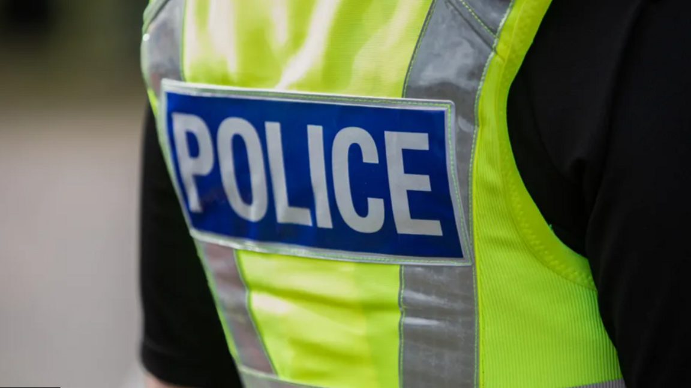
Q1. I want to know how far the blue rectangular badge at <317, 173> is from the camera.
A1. 41.9 in

